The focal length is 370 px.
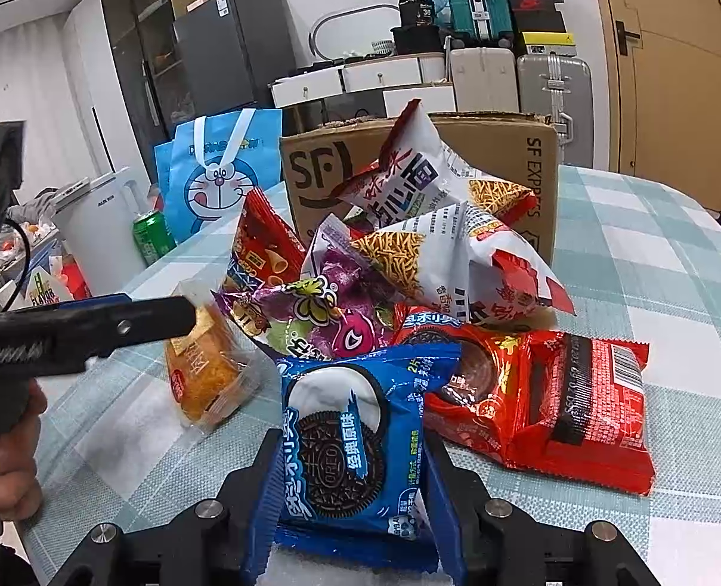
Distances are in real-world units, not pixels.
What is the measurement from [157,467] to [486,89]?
1850 mm

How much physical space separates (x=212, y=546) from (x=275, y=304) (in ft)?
0.380

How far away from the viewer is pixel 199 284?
32.0cm

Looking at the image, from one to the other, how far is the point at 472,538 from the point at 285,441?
0.196 ft

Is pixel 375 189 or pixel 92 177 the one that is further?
pixel 92 177

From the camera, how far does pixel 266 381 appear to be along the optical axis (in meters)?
0.194

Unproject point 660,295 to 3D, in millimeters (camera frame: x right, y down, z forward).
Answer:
(217, -9, 201)

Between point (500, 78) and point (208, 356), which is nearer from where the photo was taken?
point (208, 356)

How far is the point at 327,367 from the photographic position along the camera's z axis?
10.1 cm

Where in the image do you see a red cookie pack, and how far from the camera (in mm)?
[544, 403], 123 mm

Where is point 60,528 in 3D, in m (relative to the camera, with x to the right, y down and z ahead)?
(-0.163, 0.117, 0.114)

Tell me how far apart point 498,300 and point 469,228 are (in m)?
0.032

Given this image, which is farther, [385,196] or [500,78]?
[500,78]

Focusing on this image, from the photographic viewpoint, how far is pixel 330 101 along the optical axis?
2239mm

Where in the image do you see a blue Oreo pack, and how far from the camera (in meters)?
(347,456), 0.092 meters

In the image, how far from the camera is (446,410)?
130 millimetres

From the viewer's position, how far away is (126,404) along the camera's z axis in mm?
197

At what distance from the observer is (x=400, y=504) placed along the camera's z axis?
0.290ft

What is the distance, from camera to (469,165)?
21.7 centimetres

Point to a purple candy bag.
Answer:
(329, 307)
